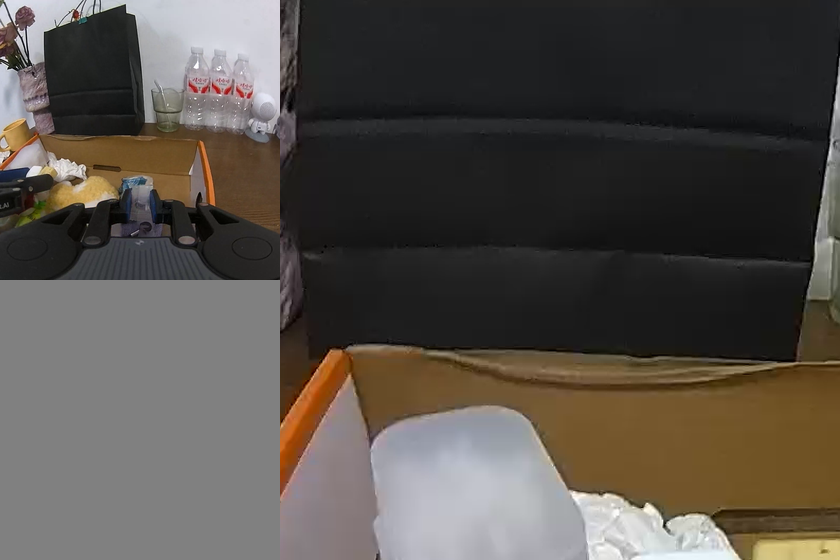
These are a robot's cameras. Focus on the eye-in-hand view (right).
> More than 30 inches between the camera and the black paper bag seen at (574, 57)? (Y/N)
N.
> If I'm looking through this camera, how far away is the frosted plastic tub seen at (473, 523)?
6.7 inches.
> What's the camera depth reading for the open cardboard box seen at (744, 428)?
10.6 inches.
